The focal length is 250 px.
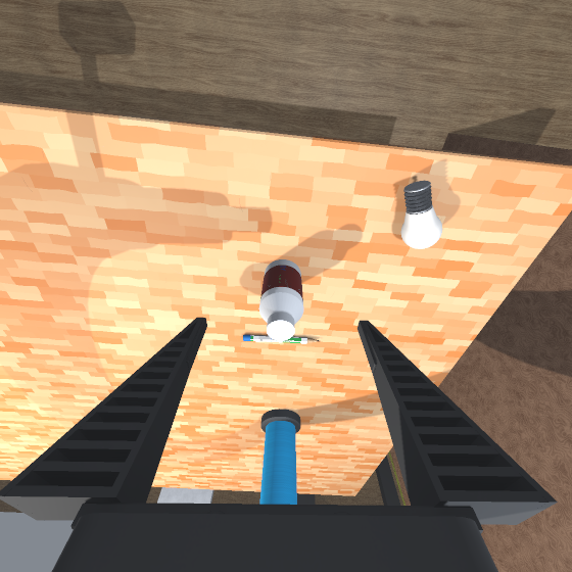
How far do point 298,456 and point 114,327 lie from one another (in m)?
0.581

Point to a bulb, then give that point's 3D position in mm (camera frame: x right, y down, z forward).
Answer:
[420,217], at (143, -73, 266)

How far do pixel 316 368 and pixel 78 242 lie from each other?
41.4 centimetres

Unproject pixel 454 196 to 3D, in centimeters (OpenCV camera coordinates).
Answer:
(19.3, -10.2, 28.7)

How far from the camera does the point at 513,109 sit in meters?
0.774

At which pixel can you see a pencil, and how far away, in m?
(268,339), 0.411 m

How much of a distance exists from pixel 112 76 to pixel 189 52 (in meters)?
0.244

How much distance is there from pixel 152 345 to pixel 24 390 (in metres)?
0.343

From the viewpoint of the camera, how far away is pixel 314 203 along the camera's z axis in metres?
0.293

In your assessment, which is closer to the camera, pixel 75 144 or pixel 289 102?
pixel 75 144

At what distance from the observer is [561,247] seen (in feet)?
1.512

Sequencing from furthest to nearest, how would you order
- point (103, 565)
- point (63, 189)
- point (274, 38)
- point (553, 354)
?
point (274, 38)
point (553, 354)
point (63, 189)
point (103, 565)

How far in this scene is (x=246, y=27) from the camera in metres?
0.676

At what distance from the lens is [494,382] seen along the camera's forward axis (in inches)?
22.53

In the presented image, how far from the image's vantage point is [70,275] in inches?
13.95

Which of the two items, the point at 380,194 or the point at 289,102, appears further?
the point at 289,102

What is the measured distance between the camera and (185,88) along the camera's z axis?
753mm

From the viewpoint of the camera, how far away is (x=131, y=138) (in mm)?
257

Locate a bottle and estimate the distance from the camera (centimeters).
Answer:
[281,298], 27.2 centimeters

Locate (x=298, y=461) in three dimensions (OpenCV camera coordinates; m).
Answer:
(0.036, 0.496, 0.708)
